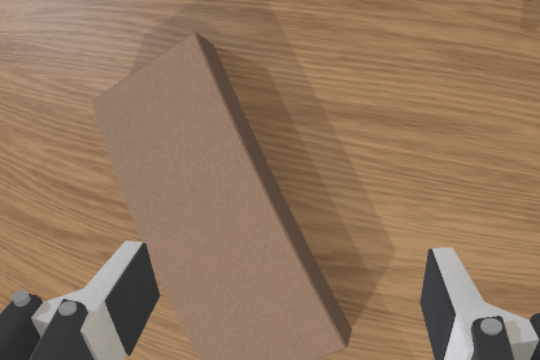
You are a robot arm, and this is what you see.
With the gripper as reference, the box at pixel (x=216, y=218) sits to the left.
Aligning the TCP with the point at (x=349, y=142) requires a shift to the right.
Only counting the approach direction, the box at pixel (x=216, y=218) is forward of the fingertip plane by 2 inches.
